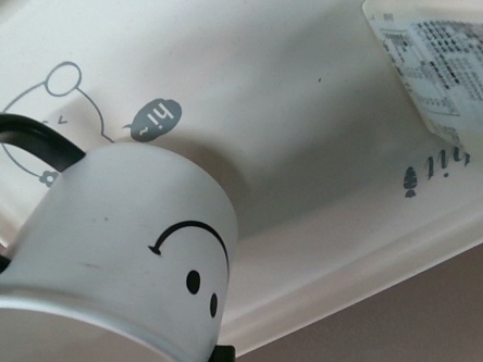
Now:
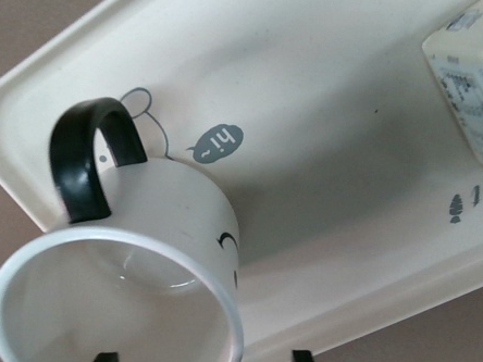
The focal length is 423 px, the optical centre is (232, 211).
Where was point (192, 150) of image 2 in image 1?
[129, 128]
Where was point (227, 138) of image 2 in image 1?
[165, 114]
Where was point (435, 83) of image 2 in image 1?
[379, 47]
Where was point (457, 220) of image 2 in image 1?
[412, 193]
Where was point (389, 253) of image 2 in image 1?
[345, 231]
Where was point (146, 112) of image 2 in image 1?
[77, 88]
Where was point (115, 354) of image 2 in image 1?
moved
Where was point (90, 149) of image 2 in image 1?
moved
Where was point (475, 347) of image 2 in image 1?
[440, 326]
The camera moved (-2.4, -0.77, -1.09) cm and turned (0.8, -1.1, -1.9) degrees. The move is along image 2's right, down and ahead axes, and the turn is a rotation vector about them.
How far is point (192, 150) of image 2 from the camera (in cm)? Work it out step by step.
Match in image 1: (129, 128)
Lens distortion: small
Corrected for the turn = (129, 128) rotated by (-0.8, 1.1, 1.9) degrees = (141, 131)
Parallax in x = 141 - 192 = -51 px
Pixels from centre = 141 - 232 = -91 px
Depth = (focal length * move right - pixels from centre * move ahead) / parallax = (423 * (-2.4) - (-91) * (-1.09)) / (-51) = (-1015.2 - 99.19) / (-51) = -1114.39 / (-51) = 21.9 cm
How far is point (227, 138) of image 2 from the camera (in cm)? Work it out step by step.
Match in image 1: (165, 114)
Lens distortion: small
Corrected for the turn = (165, 114) rotated by (-0.8, 1.1, 1.9) degrees = (177, 118)
Parallax in x = 177 - 227 = -50 px
Pixels from centre = 177 - 232 = -55 px
Depth = (focal length * move right - pixels from centre * move ahead) / parallax = (423 * (-2.4) - (-55) * (-1.09)) / (-50) = (-1015.2 - 59.95) / (-50) = -1075.15 / (-50) = 21.5 cm
